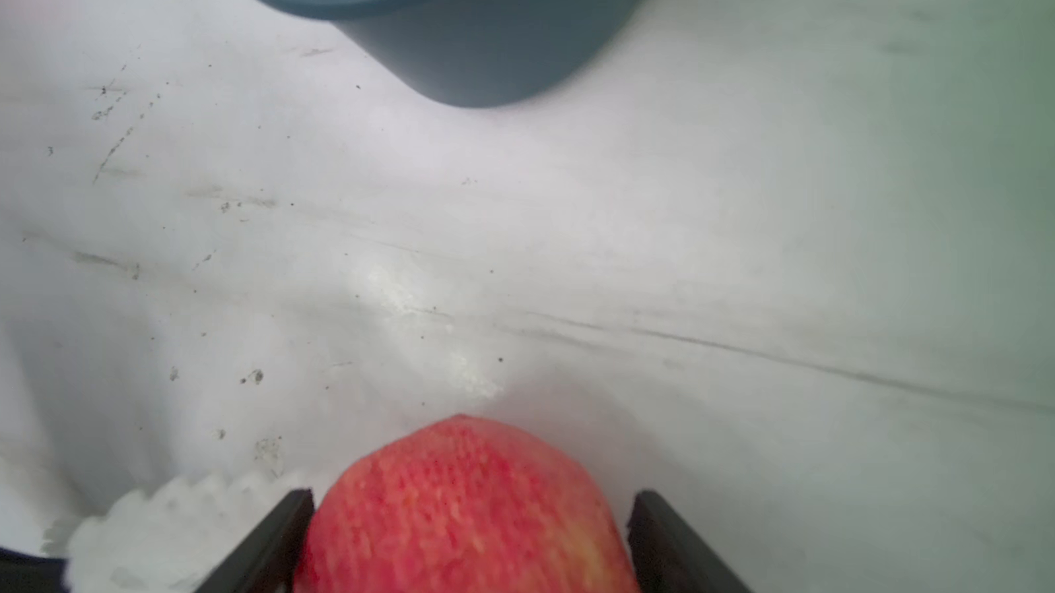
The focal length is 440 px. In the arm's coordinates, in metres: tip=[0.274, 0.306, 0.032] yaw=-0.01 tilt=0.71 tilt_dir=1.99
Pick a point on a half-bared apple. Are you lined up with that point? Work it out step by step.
Half-bared apple: pixel (469, 572)
Going straight down, the gripper lands at: (475, 526)
Offset right in the image ≈ 0.008 m
Offset up in the image ≈ 0.002 m
Image right, in the arm's axes = (cos(yaw), sin(yaw)) = (cos(-0.01), sin(-0.01)) = (1.000, -0.010)
Image up, in the arm's axes = (-sin(yaw), cos(yaw)) = (0.010, 1.000)
Move = offset right × image right + offset up × image up = 0.008 × (1.000, -0.010) + 0.002 × (0.010, 1.000) = (0.008, 0.002) m
Goal = tip + move = (0.274, 0.306) + (0.008, 0.002) = (0.282, 0.308) m
Distance to move = √(0.008² + 0.002²) = 0.008 m
Lined up (within 0.02 m)? 0.008 < 0.02, so yes
